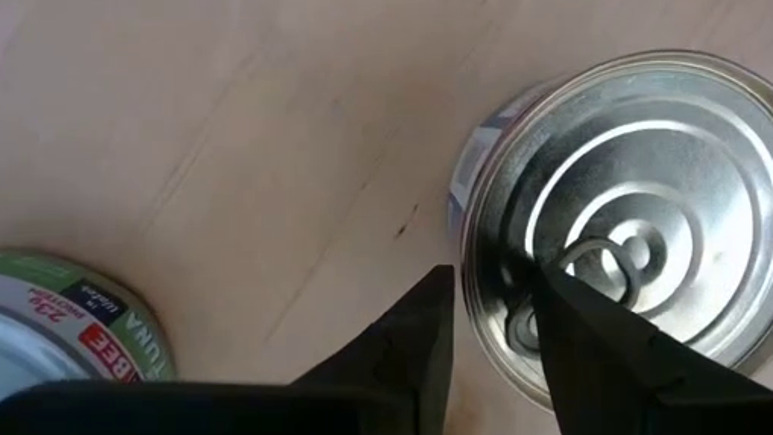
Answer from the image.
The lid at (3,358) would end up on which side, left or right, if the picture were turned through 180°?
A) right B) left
A

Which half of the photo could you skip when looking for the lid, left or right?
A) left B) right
B

